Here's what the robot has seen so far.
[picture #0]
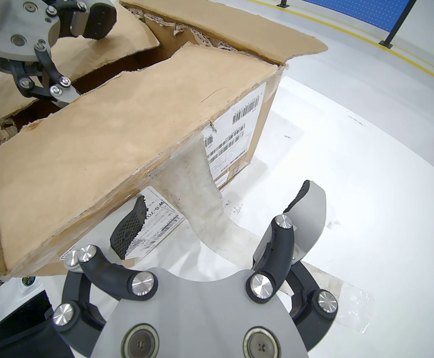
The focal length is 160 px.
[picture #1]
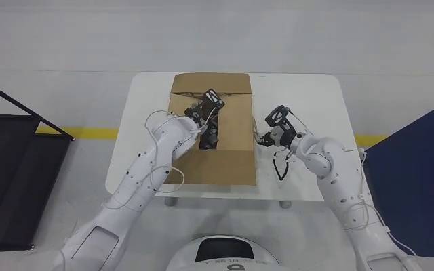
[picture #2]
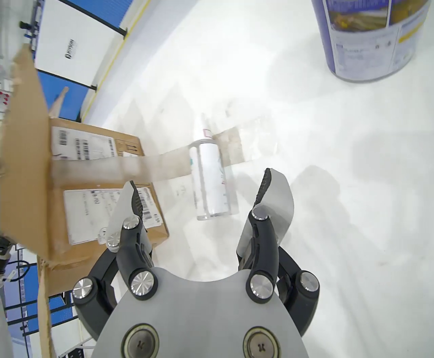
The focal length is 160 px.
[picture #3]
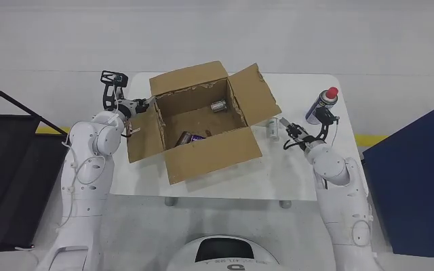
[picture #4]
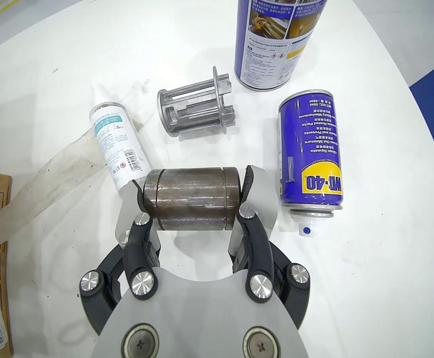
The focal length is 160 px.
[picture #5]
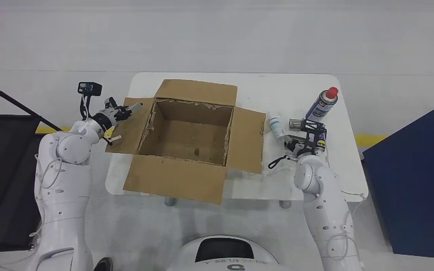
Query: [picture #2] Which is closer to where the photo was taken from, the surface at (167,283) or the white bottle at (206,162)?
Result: The surface at (167,283).
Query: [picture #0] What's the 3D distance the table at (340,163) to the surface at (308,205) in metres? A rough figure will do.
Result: ~0.25 m.
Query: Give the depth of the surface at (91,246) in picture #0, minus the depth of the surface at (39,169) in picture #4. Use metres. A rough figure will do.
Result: -0.12 m.
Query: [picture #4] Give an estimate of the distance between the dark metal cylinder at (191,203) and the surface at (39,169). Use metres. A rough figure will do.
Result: ~0.22 m.
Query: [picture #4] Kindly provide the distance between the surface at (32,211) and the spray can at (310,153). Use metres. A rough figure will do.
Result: ~0.30 m.
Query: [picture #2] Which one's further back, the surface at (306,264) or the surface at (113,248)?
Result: The surface at (306,264).
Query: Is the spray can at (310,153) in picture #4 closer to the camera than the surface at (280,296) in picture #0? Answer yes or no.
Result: Yes.
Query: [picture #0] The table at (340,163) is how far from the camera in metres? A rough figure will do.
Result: ~0.26 m.
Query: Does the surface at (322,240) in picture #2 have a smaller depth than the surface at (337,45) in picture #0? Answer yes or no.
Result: Yes.
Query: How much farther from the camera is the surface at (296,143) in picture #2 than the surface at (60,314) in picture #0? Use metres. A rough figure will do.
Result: 0.10 m.
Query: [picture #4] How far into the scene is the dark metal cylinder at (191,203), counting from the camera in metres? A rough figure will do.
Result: ~0.11 m.
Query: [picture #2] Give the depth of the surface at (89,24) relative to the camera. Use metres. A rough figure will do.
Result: ~2.16 m.
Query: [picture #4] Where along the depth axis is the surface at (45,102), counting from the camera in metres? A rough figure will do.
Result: ~0.22 m.
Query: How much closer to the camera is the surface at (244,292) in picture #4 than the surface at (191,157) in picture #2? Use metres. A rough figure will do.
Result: 0.15 m.
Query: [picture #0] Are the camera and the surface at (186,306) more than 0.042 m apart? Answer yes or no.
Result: Yes.
